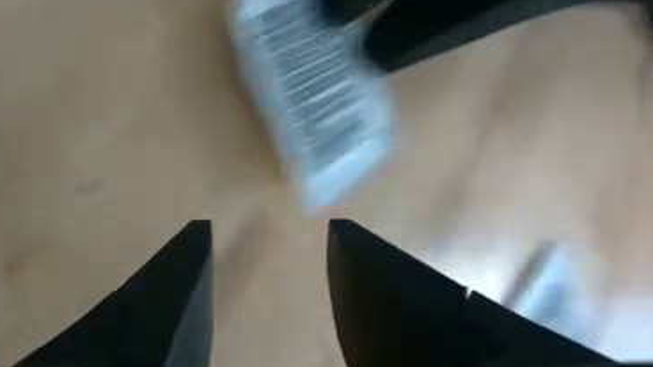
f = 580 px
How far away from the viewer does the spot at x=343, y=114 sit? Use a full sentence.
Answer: The distance from the camera to the spot at x=343, y=114 comes out to 155 mm.
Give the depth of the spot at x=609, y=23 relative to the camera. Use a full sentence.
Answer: The z-distance from the camera to the spot at x=609, y=23 is 289 mm.
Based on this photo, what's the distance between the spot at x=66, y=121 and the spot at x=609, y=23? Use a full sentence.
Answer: The segment joining the spot at x=66, y=121 and the spot at x=609, y=23 has a length of 264 mm.
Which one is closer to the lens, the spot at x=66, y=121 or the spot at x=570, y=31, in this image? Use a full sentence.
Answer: Between the spot at x=66, y=121 and the spot at x=570, y=31, the lens is nearest to the spot at x=66, y=121.
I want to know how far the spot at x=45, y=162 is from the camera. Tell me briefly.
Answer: The camera depth at the spot at x=45, y=162 is 103 mm.
